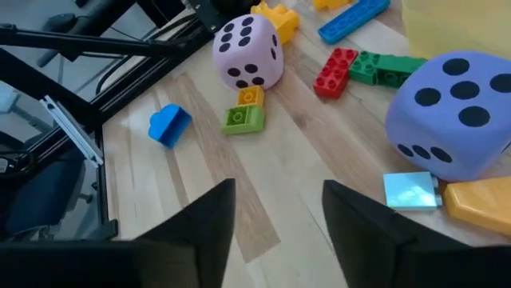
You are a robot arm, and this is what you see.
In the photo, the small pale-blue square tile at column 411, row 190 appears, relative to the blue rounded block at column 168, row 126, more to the right.
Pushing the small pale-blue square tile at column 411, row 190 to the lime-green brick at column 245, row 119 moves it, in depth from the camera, farther
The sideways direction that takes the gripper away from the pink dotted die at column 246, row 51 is right.
